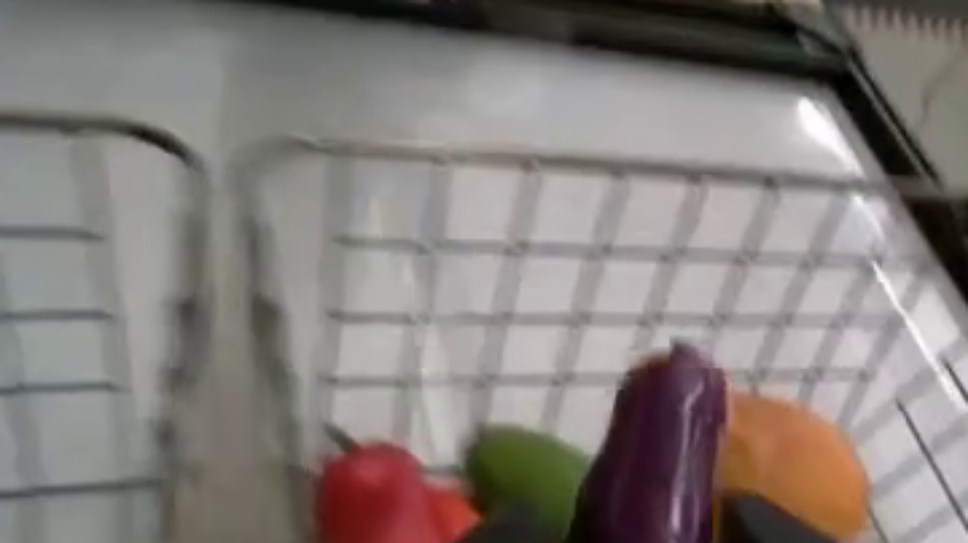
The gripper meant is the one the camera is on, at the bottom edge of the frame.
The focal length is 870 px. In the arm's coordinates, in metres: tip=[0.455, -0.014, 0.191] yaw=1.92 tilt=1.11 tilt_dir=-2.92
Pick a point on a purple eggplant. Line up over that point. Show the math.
Purple eggplant: pixel (649, 538)
Going straight down, the gripper lands at: (636, 530)
Gap right in the picture ~ -0.005 m
Gap up in the picture ~ -0.012 m
Picture right, in the arm's axes = (cos(yaw), sin(yaw)) = (cos(1.92), sin(1.92)) = (-0.342, 0.940)
Picture up, in the arm's axes = (-sin(yaw), cos(yaw)) = (-0.940, -0.342)
Move = gap right * picture right + gap up * picture up = -0.005 * (-0.342, 0.940) + (-0.012) * (-0.940, -0.342) = (0.013, -0.001) m
Goal = tip + move = (0.455, -0.014) + (0.013, -0.001) = (0.468, -0.015) m
Length of the move = sqrt(0.013**2 + (-0.001)**2) = 0.013 m
Lined up before moving (within 0.02 m)? 0.013 < 0.02, so yes
